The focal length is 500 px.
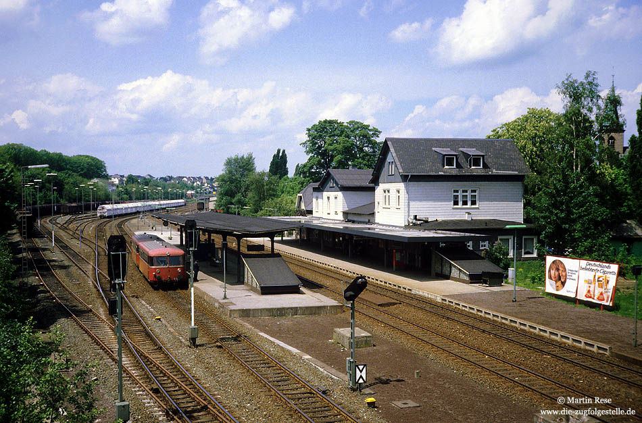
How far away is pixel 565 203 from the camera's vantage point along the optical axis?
109ft

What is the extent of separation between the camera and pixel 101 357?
18.0m

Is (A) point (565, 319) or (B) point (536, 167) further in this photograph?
(B) point (536, 167)

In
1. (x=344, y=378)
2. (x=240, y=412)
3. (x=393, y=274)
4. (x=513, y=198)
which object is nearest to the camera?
(x=240, y=412)

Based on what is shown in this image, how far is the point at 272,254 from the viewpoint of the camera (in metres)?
31.7

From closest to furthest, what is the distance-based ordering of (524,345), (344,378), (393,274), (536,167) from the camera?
1. (344,378)
2. (524,345)
3. (393,274)
4. (536,167)

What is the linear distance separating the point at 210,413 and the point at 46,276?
28659 millimetres

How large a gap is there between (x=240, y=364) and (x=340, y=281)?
18035 mm

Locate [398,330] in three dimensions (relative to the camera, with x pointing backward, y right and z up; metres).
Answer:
(-21.47, 3.35, -5.16)

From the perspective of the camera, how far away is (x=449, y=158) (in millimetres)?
42188

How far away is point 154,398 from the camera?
1409cm

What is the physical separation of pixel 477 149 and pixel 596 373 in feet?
102

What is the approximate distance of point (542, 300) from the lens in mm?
27266

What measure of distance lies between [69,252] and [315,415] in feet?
145

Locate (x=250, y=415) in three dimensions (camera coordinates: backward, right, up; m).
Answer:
(-12.86, -1.83, -5.28)

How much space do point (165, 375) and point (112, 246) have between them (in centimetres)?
536

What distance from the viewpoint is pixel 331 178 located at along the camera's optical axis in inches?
2323

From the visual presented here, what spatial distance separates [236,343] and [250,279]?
11216 millimetres

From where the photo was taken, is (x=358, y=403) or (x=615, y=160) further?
(x=615, y=160)

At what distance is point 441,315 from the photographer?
24.0 meters

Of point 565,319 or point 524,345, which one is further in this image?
point 565,319

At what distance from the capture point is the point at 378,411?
43.0 feet

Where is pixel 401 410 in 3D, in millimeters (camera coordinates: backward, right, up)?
(-13234, 2155, -5310)
